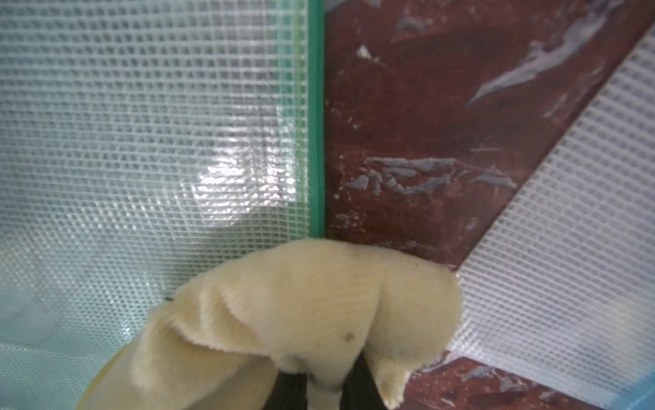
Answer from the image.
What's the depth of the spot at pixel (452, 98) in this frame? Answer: Its depth is about 6.9 centimeters.
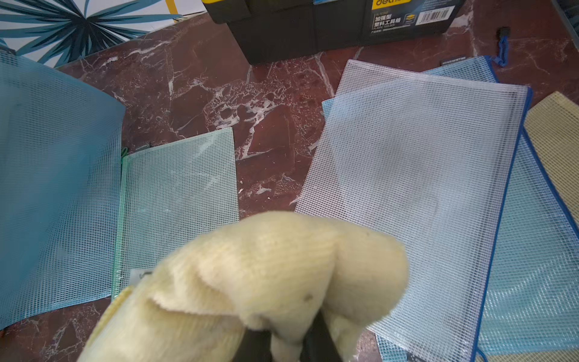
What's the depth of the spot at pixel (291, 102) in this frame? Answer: Its depth is about 35.9 centimeters.
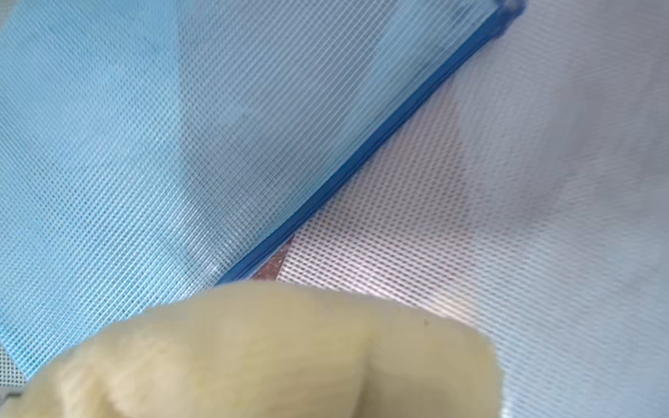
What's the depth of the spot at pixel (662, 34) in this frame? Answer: Its depth is about 21.4 centimeters.
